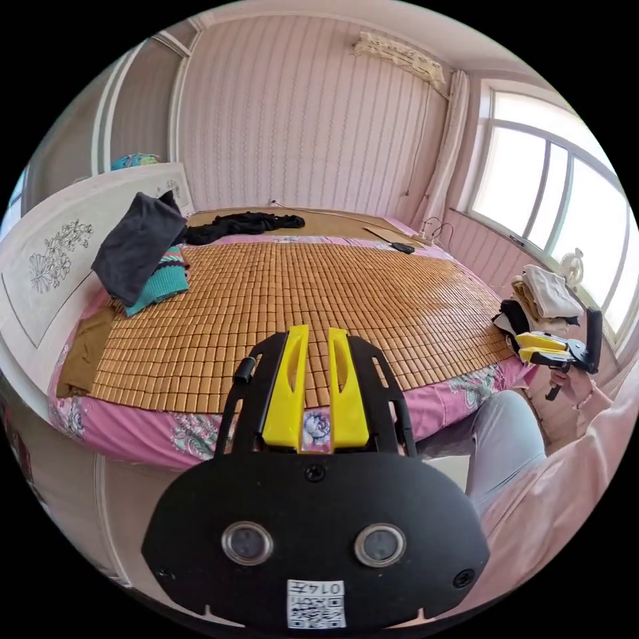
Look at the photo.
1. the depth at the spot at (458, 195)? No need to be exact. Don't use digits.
one hundred thirty-four centimetres
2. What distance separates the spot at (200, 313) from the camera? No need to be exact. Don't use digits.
forty-six centimetres
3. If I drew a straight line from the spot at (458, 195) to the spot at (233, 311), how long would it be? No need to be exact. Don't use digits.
two hundred twenty-four centimetres
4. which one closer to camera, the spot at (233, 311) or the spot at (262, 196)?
the spot at (233, 311)
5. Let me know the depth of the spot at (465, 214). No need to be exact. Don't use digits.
one hundred thirty-four centimetres
